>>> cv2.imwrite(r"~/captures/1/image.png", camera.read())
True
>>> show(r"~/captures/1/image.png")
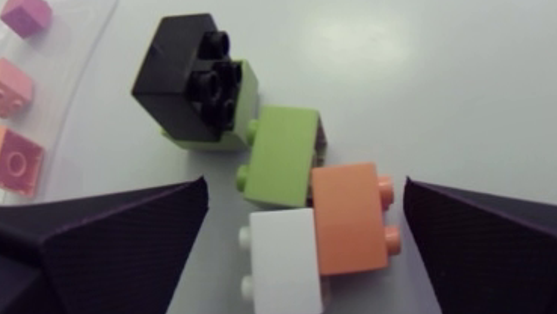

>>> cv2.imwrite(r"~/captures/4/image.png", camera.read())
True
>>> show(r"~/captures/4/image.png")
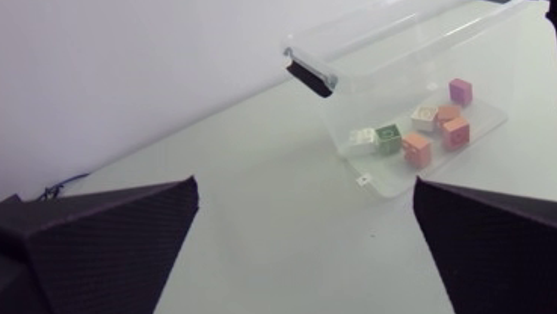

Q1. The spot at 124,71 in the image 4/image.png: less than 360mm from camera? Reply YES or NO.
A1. NO

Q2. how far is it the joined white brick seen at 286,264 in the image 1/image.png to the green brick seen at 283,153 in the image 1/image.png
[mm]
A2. 34

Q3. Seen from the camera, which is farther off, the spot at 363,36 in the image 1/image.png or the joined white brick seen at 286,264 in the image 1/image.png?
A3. spot at 363,36 in the image 1/image.png

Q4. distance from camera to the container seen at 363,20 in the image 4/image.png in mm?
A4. 425

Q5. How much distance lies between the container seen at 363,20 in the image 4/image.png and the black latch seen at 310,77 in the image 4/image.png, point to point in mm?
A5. 156

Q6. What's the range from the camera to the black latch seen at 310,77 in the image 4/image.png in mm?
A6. 341

